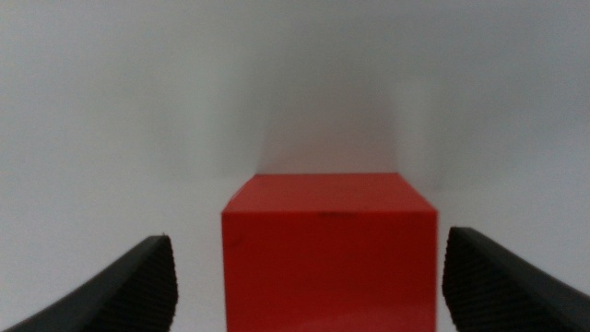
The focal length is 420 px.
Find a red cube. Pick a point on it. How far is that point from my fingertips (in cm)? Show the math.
Where the fingertips would meet: at (314, 280), depth ≈ 11.9 cm
Red cube: at (330, 233), depth ≈ 10.1 cm
Forward = object depth - fingertip depth = 10.1 - 11.9 = -1.8 cm
Right of the fingertips ≈ 0.3 cm
Down from the fingertips ≈ -1.6 cm
Straight-line distance = √(forward² + right² + down²) = √((-1.8)² + 0.3² + (-1.6)²) = 2.4 cm
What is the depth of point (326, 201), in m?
0.111
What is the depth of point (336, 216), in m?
0.101
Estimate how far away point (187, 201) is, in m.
0.153
